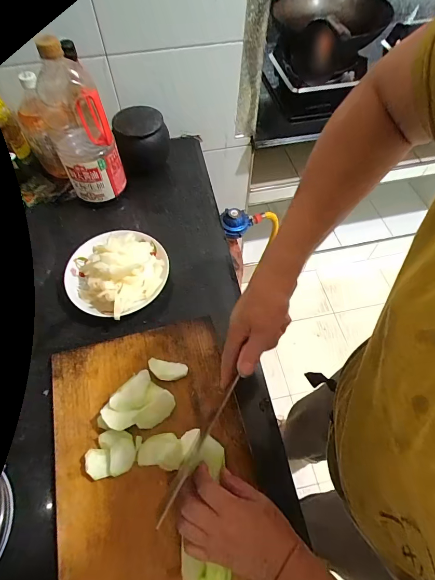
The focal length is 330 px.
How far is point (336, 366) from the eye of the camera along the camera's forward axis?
1.266 m

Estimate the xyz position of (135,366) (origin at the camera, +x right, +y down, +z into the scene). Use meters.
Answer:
(-0.130, 0.121, 0.518)

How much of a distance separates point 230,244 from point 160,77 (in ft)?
1.462

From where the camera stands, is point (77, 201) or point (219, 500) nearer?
point (219, 500)

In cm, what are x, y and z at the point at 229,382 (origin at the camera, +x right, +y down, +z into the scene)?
(1.5, 11.1, 39.5)

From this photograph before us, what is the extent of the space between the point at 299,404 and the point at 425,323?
66.2 cm

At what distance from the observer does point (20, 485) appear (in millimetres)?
451

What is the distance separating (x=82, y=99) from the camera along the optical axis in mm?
542

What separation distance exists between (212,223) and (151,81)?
1.061 feet

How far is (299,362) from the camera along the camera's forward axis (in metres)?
1.271

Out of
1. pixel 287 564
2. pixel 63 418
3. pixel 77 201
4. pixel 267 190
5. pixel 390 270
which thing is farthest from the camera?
pixel 390 270

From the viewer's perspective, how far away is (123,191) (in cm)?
70.7

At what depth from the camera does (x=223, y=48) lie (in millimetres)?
689

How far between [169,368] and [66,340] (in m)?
0.194

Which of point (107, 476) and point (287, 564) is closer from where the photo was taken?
point (287, 564)

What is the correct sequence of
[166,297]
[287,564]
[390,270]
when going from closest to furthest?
[287,564], [166,297], [390,270]

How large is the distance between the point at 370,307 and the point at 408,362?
4.272 ft

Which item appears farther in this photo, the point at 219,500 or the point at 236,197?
the point at 236,197

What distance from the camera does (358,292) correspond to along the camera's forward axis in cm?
145.4

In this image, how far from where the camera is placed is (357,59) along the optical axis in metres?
0.923

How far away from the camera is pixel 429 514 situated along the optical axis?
18.5cm

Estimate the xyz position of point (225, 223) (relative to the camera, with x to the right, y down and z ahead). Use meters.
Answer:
(0.020, -0.168, 0.829)

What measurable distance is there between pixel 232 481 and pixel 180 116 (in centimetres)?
74.0
